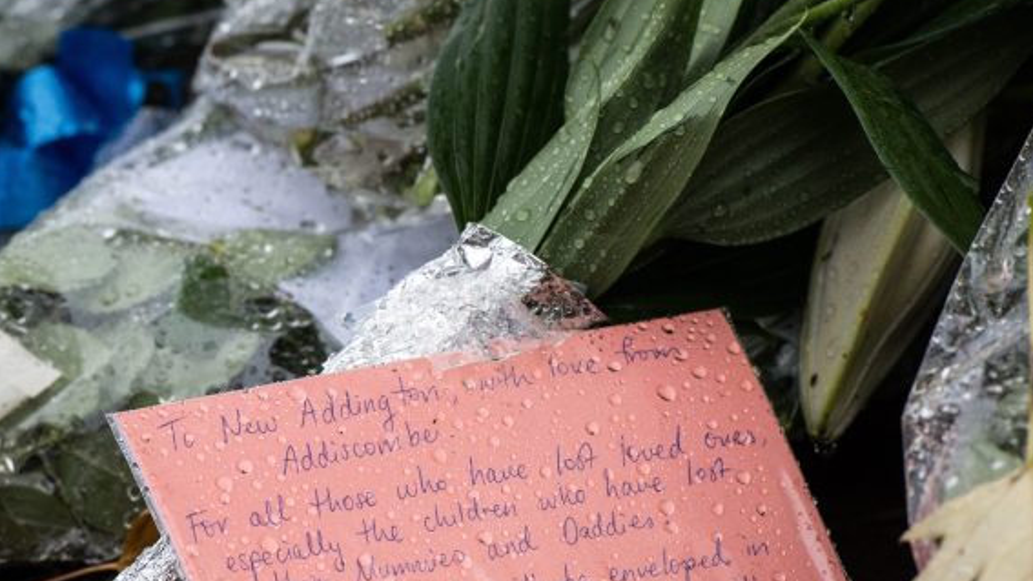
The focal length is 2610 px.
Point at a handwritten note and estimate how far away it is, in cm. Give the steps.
Position in the image: (503, 565)
Edge pixels: (181, 560), (842, 570)
Size in the image = √((842 - 181)² + (570 - 560)²) = 661 px
Actual size ≈ 14.5 cm
Distance from the camera = focal length · actual size / size in the image = 2610 · 14.5 / 661 = 57.3 cm
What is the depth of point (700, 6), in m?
0.60
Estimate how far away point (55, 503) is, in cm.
67.9
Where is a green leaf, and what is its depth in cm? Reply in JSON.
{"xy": [828, 137], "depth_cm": 61.1}
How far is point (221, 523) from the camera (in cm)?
56.7
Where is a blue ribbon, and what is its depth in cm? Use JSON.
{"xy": [53, 128], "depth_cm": 82.0}
